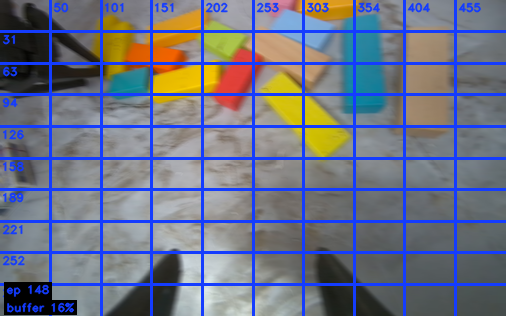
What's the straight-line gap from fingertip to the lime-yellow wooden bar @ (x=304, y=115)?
4.7 in
